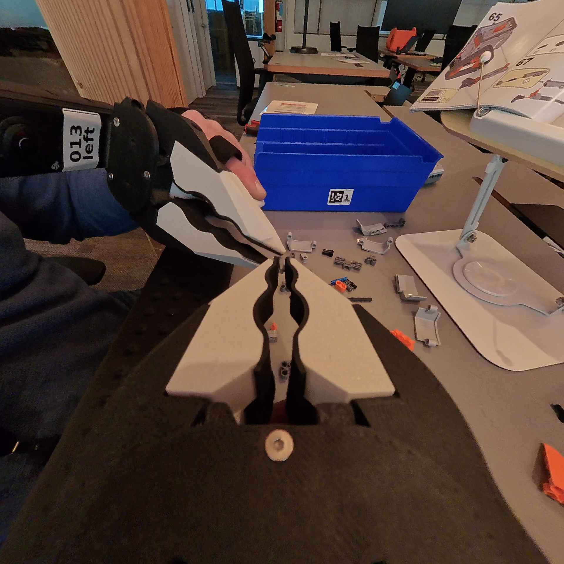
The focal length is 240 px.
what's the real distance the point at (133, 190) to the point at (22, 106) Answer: ~2.6 inches
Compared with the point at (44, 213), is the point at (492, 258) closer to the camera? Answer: No.
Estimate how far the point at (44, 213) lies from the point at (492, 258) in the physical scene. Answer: It comes to 24.2 inches.
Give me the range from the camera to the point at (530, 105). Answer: I'd say 8.2 inches.
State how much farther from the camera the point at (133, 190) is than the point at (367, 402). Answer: 4.7 inches more distance.
